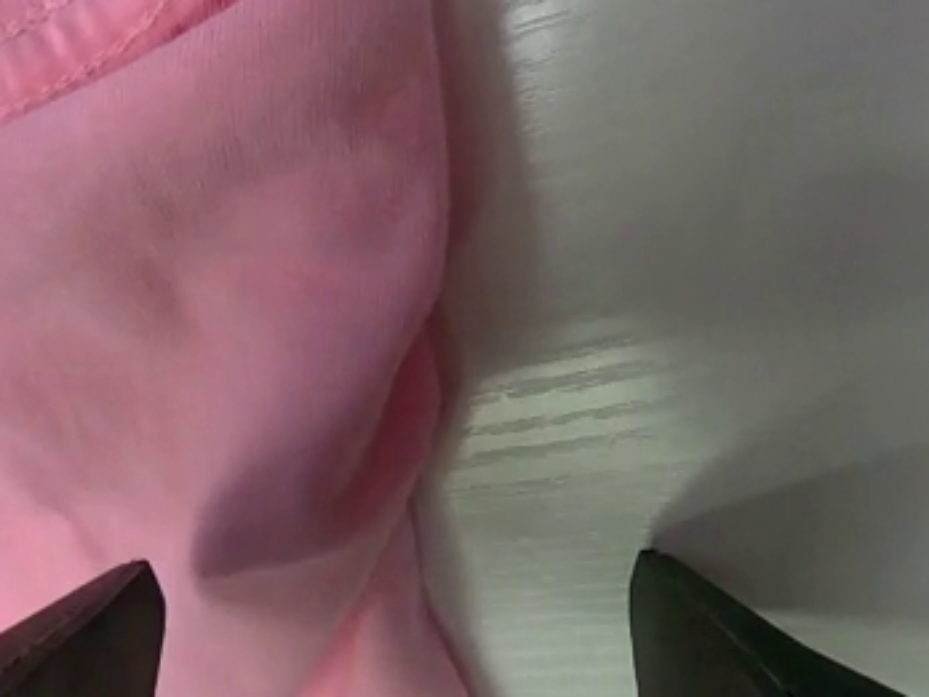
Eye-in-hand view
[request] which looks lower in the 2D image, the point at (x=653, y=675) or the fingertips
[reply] the point at (x=653, y=675)
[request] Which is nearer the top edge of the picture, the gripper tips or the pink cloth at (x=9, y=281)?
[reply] the pink cloth at (x=9, y=281)
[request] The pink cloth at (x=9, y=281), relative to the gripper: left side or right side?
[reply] left
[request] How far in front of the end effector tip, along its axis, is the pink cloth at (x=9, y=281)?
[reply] 16 millimetres
